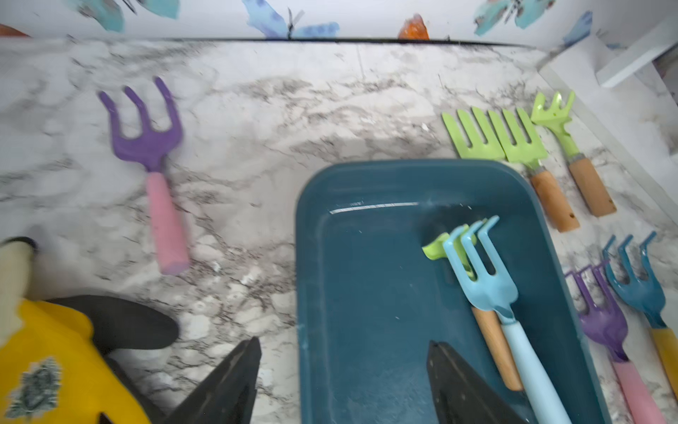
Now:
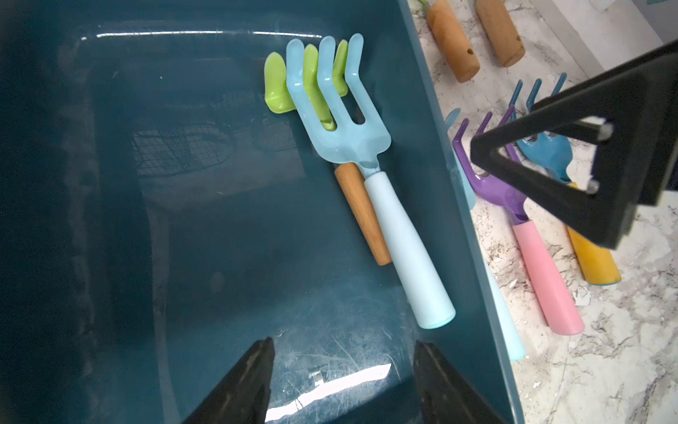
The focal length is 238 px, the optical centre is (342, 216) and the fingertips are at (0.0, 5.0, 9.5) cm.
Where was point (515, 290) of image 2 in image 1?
[617, 422]
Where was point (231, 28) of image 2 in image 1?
[403, 201]
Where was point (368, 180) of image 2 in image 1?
[507, 327]
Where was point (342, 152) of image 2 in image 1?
[485, 300]
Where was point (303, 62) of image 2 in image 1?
[456, 233]
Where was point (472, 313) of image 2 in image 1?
out of view
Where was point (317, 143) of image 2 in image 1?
[466, 290]
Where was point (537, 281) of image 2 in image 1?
[640, 418]
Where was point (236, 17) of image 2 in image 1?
[408, 196]
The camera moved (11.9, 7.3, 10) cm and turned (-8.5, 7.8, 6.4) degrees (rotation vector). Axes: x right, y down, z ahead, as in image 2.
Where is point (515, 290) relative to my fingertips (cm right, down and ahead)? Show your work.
In image 1: (617, 422)
Lens distortion: small, but non-square pixels can throw off triangulation
Estimated depth ≈ 23.2 cm
Right of the camera ≈ 17.0 cm
Down from the camera ≈ 6.8 cm
Offset = (right, down, depth) − fingertips = (17.0, 6.8, 23.2) − (0.0, 5.0, 9.5) = (17.0, 1.8, 13.7) cm
Between the fingers? no
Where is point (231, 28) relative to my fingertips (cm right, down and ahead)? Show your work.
In image 1: (403, 201)
Lens distortion: small
With the camera's turn undone = (403, 201) rotated by (8.5, -7.8, -6.4) degrees = (366, 161)
Disparity in x = 366 − 231 = 135 px
Pixels from centre = 366 − 342 = 24 px
Depth = (focal length × move right − pixels from centre × move ahead) / disparity = (238 × 11.9 − 24 × 10) / 135 = (2832.2 − 240) / 135 = 2592.2 / 135 = 19.2 cm
Right of the camera ≈ -9.0 cm
Down from the camera ≈ -14.2 cm
Offset = (right, down, depth) − fingertips = (-9.0, -14.2, 19.2) − (0.0, 5.0, 9.5) = (-9.0, -19.2, 9.7) cm
Between the fingers? no
